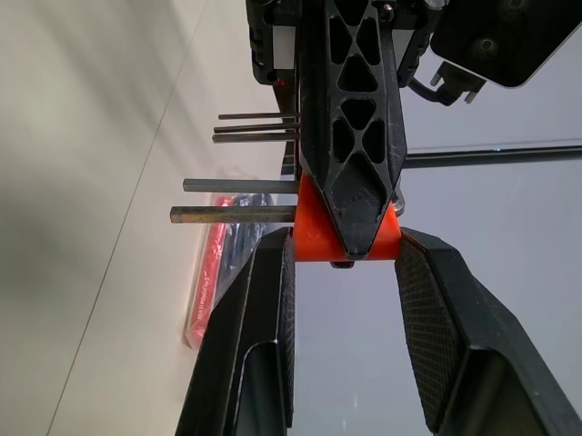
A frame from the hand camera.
1. Is the spot at (93, 246) farther from the camera than the spot at (402, 268), or is it the other way around? Tell me briefly.
The spot at (93, 246) is deeper.
2. Is the spot at (455, 72) farther from the camera than the spot at (328, 98), or is it the other way around? Tell me briefly.
The spot at (455, 72) is deeper.
3. Is the spot at (61, 383) farther from the camera than the spot at (283, 294), or is it the other way around? Tell me briefly.
The spot at (61, 383) is deeper.
4. What's the range from the camera to the spot at (215, 309)? Roughly is fine. Tell me briefly.
Maybe 7cm.
5. how far between the spot at (93, 246) and the spot at (455, 72)
Roughly is fine. Tell me briefly.
The distance is about 22cm.
6. If you measured straight from the spot at (328, 98) to the spot at (61, 383) with a ruler, what would you get? Roughly is fine. Tell me briefly.
They're about 21cm apart.
